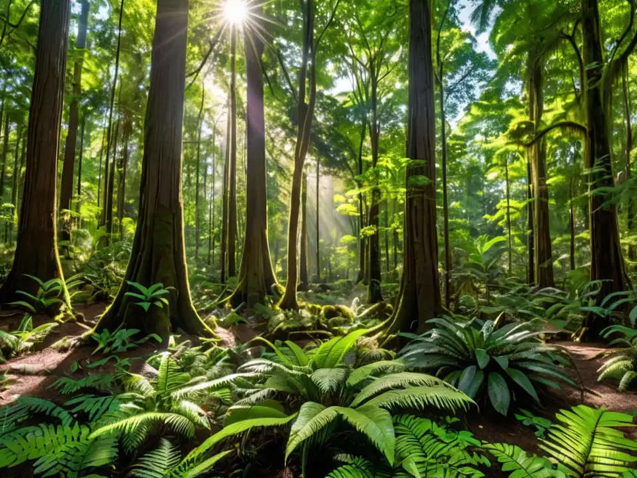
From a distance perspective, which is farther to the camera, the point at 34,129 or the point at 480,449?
the point at 34,129

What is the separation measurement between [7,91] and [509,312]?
60.8 ft

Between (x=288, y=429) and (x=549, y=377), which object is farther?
(x=549, y=377)

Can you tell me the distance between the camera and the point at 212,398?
310 centimetres

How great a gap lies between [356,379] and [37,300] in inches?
207

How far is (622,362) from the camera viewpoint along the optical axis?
11.1 feet

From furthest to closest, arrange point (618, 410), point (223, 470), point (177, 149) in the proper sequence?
point (177, 149), point (618, 410), point (223, 470)

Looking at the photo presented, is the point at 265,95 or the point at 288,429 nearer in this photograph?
the point at 288,429

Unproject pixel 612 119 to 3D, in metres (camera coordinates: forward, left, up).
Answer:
(6.34, -6.00, 2.44)

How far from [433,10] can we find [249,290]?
345 inches

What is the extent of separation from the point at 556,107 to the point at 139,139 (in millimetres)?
17153

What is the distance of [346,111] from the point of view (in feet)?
51.8

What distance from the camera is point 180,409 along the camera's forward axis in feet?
8.61

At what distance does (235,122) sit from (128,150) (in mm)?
8398

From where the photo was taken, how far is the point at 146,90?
13.5 meters

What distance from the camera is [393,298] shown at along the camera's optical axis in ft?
28.8

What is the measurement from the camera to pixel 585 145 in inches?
239

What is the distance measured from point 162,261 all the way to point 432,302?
4.33 metres

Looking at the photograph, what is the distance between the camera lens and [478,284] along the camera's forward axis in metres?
8.83

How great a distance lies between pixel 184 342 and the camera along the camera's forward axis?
4.55m

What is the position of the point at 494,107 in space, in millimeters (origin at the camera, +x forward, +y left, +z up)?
(11033, -6228, 4620)

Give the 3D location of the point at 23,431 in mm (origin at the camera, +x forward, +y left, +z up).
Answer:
(2273, 2093, -1367)

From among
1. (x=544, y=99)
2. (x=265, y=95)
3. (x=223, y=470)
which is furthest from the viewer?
(x=265, y=95)
